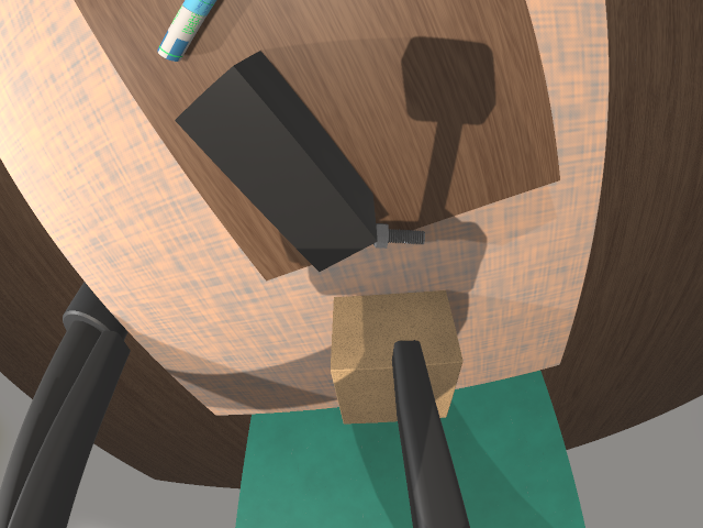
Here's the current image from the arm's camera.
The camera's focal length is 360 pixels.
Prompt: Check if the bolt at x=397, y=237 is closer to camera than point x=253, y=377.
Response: Yes.

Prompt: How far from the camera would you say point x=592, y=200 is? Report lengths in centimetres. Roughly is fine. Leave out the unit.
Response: 27

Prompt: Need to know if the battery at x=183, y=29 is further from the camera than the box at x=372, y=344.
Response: No.

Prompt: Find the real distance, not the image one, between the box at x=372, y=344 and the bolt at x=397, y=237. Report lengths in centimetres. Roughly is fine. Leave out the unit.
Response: 9

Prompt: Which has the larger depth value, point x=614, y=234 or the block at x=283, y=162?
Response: point x=614, y=234

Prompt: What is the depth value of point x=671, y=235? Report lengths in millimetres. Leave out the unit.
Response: 1408

